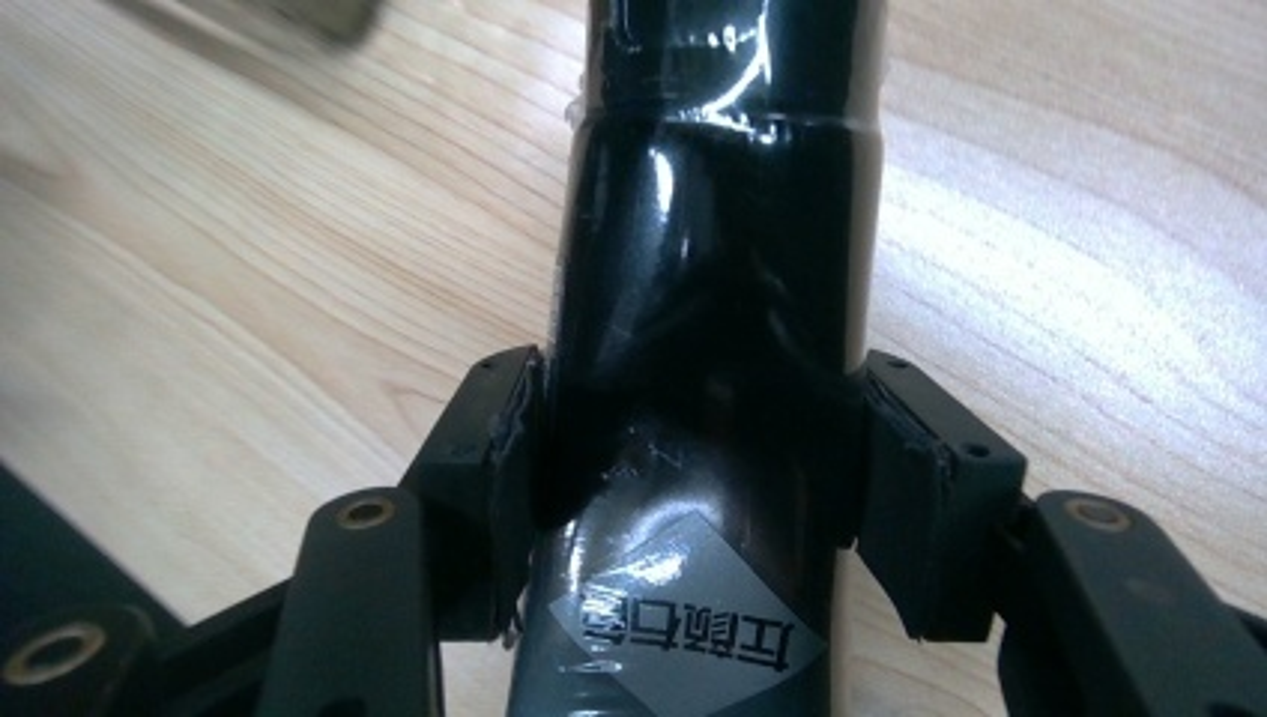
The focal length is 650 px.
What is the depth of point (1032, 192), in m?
0.140
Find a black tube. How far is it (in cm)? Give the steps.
Location: (697, 491)
Endpoints: (554, 341), (851, 374)
Apparent span = √((851 − 554)² + (374 − 341)²) = 299 px
Physical span ≈ 3.9 cm
Distance = focal length × physical span ÷ apparent span = 650 × 3.9 ÷ 299 = 8.5 cm
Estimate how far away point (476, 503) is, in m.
0.069
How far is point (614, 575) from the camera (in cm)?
7.7
